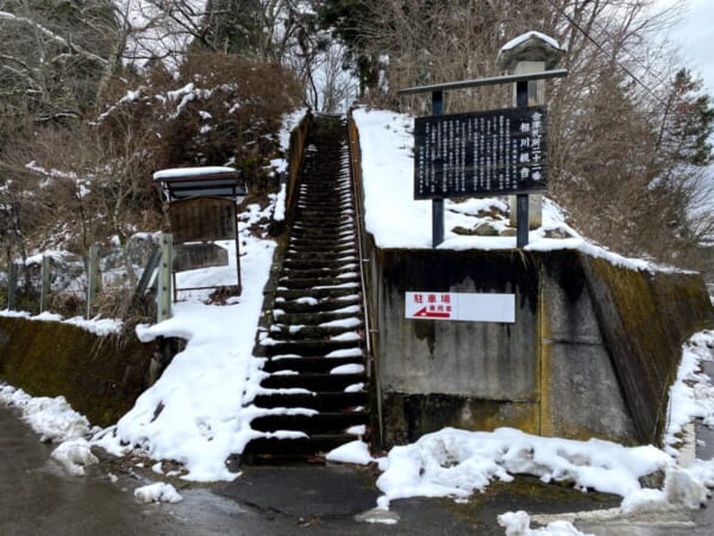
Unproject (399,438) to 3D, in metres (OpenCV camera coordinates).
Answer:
(0.44, 1.77, 5.48)

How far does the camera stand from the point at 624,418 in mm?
5020

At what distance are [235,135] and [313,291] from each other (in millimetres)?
7361

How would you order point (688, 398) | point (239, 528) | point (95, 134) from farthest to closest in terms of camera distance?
1. point (95, 134)
2. point (688, 398)
3. point (239, 528)

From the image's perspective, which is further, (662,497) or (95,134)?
(95,134)

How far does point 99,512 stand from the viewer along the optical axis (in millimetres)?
4273

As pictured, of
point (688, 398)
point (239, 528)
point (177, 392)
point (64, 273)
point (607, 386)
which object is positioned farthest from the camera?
point (64, 273)

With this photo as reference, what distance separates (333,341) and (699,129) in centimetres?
2096

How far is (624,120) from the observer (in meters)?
13.5

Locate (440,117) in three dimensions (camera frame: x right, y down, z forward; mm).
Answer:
(918, -1648, 5797)

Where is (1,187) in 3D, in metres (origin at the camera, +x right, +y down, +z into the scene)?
(-9.33, -2.11, 13.91)

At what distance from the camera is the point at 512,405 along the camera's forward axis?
5.24 m

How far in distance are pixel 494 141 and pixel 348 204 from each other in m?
6.87

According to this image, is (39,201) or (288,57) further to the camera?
(288,57)

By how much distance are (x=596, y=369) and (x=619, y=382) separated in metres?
0.23

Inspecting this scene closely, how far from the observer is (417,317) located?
5.53 metres

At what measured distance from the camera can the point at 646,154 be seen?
1485 centimetres

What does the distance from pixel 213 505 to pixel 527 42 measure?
5.84 metres

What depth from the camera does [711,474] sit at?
4832mm

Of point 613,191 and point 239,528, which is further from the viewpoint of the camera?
point 613,191

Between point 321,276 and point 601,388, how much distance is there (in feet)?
16.1

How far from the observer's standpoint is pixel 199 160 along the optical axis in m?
13.5

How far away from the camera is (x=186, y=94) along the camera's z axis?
1322 centimetres
